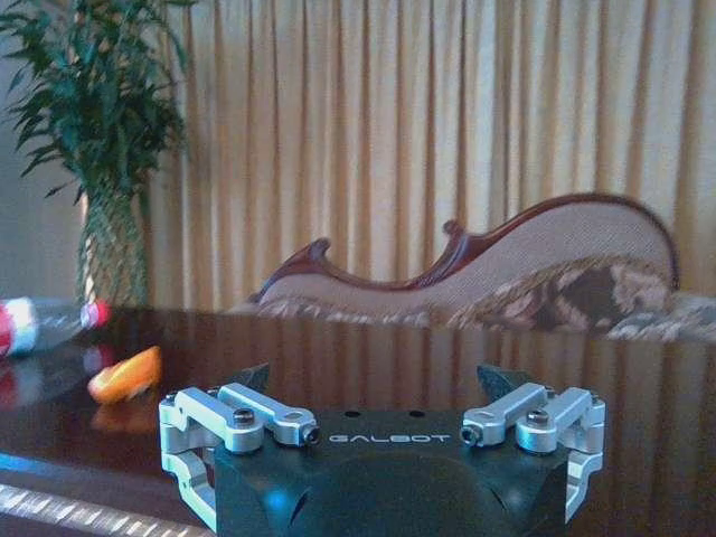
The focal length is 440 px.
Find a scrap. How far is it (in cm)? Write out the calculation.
Location: (126, 375)
Edge pixels: (120, 361), (136, 396)
Size in the image = sqrt((136 - 120)^2 + (396 - 361)^2) = 38 px
Physical size ≈ 3.3 cm
Depth = focal length * physical size / size in the image = 440 * 3.3 / 38 = 38.2 cm
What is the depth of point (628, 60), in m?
2.034
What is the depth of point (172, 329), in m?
0.611
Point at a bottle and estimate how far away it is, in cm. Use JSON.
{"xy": [38, 322], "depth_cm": 49.8}
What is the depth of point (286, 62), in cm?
243.1
